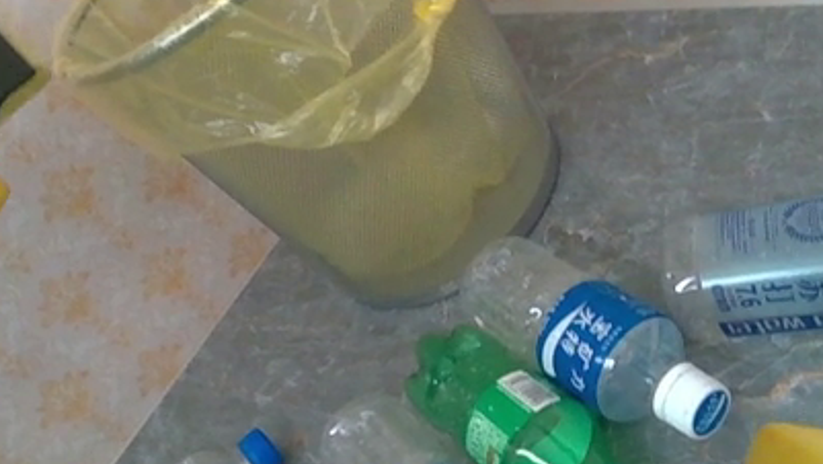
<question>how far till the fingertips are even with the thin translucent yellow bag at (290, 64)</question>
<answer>0.33 meters.</answer>
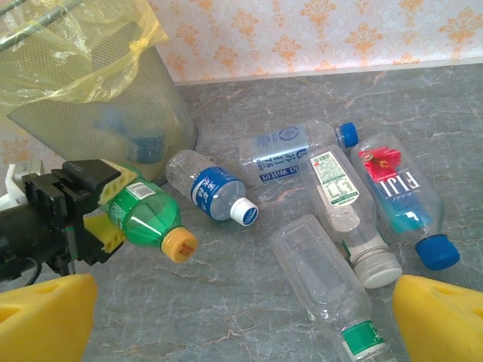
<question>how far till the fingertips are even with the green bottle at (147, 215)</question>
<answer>0.16 meters.</answer>
